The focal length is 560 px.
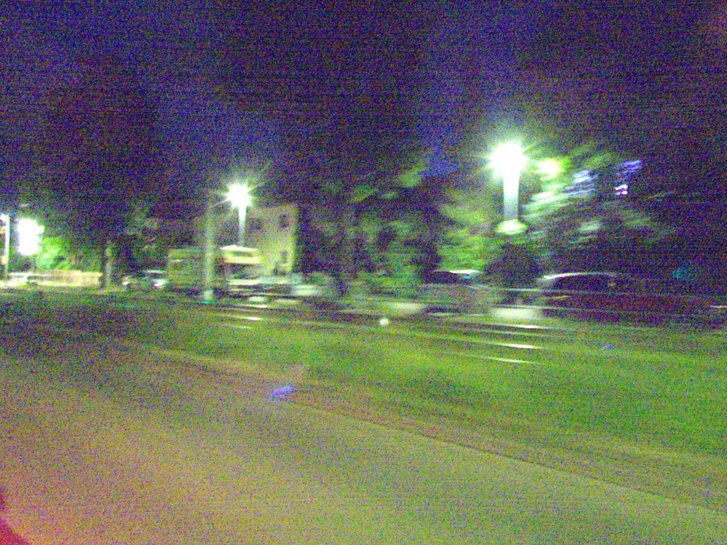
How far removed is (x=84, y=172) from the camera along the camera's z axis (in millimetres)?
34346

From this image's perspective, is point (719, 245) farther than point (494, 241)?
No

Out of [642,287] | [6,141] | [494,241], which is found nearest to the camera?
[642,287]

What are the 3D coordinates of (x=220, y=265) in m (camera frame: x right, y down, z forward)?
(-7.28, -0.38, 29.25)

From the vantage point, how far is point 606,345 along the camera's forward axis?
32.0 ft

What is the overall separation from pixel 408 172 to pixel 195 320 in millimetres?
11515

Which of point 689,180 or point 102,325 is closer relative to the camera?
point 102,325

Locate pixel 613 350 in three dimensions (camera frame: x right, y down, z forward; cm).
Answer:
(422, 129, 922)

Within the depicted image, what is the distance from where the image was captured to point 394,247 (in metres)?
29.5

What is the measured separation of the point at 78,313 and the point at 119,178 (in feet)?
79.0

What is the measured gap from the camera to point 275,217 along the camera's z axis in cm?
4680

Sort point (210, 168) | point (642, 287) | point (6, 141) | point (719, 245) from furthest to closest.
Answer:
point (210, 168) > point (6, 141) > point (719, 245) > point (642, 287)

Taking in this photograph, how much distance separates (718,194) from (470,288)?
872 cm

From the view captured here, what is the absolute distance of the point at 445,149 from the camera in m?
27.9

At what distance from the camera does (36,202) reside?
53060 millimetres

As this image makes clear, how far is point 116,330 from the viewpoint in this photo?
10933 millimetres

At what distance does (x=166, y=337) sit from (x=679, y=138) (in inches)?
698

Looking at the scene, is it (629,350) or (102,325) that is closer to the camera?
(629,350)

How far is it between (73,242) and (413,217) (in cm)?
4074

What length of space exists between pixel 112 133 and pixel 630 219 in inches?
1142

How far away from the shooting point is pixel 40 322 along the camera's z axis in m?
13.2

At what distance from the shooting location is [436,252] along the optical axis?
31828mm

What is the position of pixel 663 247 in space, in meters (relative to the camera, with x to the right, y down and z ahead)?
(10.55, -0.85, 18.99)
